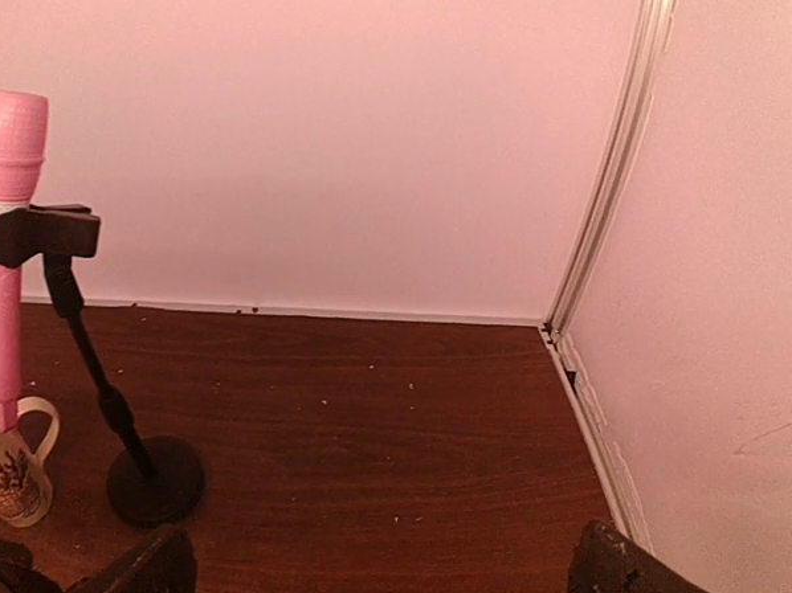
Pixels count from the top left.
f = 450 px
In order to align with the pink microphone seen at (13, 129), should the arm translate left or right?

left

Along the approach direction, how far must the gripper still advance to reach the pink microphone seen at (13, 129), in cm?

13.3

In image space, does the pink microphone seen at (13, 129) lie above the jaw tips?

yes

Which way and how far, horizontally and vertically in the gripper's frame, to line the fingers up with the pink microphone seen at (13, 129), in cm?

left: 19.5, then up: 10.9

